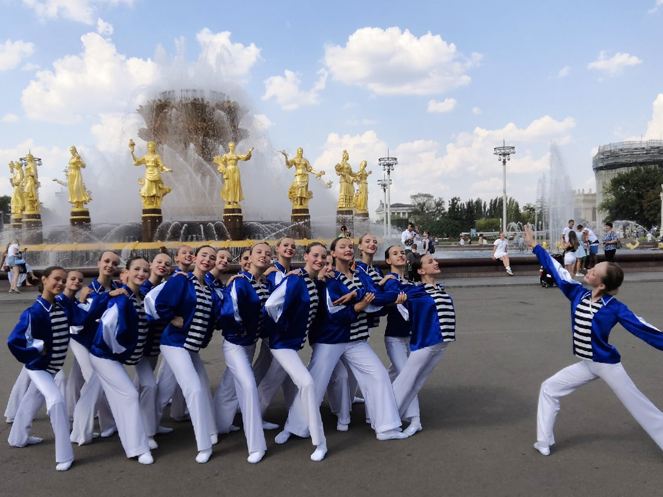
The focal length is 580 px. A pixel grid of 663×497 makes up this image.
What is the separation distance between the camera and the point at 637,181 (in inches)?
2928

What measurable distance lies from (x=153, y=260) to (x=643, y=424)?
381cm

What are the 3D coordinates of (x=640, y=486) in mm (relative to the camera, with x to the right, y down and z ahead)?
(1841, 1415, 3513)

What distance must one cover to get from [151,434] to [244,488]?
1.17 meters

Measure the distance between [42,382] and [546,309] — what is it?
898 cm

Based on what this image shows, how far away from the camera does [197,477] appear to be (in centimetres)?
375

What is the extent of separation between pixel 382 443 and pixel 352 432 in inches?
13.6

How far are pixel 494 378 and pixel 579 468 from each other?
2.27 metres

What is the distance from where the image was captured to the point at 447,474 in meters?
3.72

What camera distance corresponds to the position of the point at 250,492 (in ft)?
11.5

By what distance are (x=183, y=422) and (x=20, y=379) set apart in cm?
137

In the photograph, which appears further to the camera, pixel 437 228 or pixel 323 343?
pixel 437 228

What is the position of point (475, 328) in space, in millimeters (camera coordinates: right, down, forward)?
(2198, 1222, 8981)

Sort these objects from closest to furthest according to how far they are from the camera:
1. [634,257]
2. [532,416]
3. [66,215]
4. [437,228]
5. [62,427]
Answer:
[62,427], [532,416], [634,257], [66,215], [437,228]

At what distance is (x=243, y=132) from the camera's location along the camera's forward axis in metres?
27.1

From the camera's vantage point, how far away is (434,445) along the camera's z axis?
14.0 feet

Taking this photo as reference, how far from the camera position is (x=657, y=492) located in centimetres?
340

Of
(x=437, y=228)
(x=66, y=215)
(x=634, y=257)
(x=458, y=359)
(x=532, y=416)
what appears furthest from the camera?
(x=437, y=228)

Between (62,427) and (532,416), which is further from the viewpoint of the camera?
(532,416)

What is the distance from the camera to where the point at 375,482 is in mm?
3609

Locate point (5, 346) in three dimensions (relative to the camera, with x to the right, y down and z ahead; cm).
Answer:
(-458, 137, 808)

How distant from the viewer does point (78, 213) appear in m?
21.5

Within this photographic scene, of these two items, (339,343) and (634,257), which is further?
(634,257)
